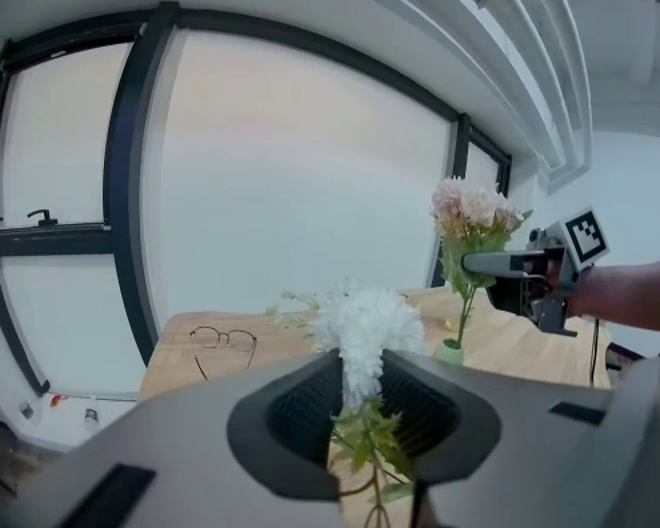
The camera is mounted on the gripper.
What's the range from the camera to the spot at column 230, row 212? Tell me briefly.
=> The z-distance from the camera to the spot at column 230, row 212 is 75.7 centimetres.
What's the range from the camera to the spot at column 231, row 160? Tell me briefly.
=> The z-distance from the camera to the spot at column 231, row 160 is 69.4 centimetres.
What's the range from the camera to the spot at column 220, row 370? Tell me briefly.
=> The z-distance from the camera to the spot at column 220, row 370 is 33.9 centimetres.
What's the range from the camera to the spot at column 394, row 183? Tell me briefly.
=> The z-distance from the camera to the spot at column 394, row 183 is 101.1 centimetres.
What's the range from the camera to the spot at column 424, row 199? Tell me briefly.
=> The z-distance from the camera to the spot at column 424, row 199 is 113.7 centimetres.
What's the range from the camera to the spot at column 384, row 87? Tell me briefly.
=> The z-distance from the camera to the spot at column 384, row 87 is 80.3 centimetres.
